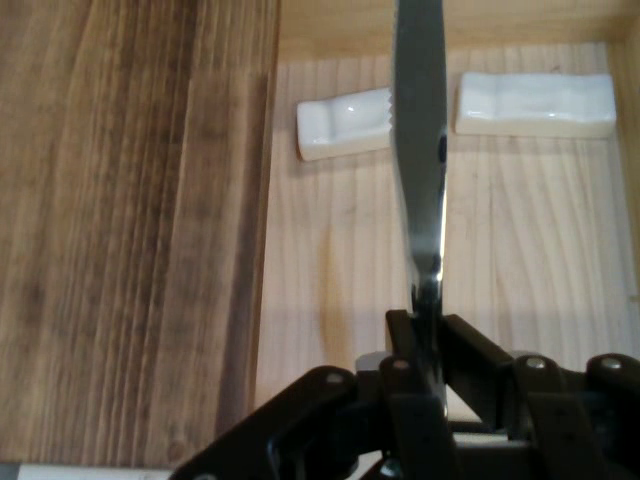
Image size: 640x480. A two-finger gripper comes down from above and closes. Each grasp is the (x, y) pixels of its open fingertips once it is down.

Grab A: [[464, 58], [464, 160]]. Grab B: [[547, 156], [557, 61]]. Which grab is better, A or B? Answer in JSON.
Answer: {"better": "B", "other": "off_balance"}

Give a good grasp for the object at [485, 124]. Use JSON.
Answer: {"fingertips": [[531, 147], [533, 67]]}

